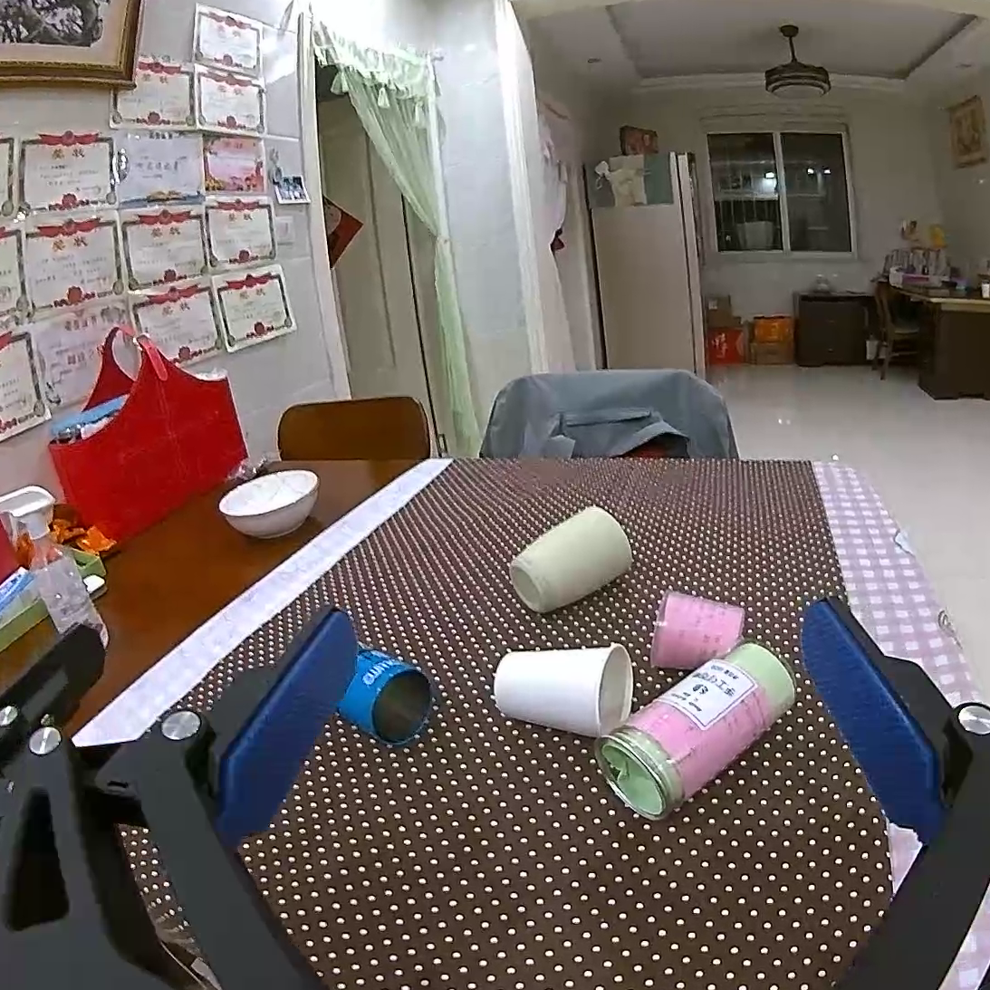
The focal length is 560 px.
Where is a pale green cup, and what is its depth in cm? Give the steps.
Position in the image: (570, 556)
Endpoints: (515, 593), (623, 531)
Apparent span = √((623 − 515)² + (593 − 531)²) = 125 px
True span ≈ 12.0 cm
Distance from the camera = focal length × true span / apparent span = 560 × 12.0 / 125 = 53.8 cm
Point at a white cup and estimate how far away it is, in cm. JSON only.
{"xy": [562, 687], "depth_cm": 35.8}
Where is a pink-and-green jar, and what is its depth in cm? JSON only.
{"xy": [696, 725], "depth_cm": 30.0}
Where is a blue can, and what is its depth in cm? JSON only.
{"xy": [385, 695], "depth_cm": 36.4}
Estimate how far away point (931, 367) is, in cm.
328.9
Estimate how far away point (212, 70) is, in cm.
100.3
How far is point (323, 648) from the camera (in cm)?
9.6
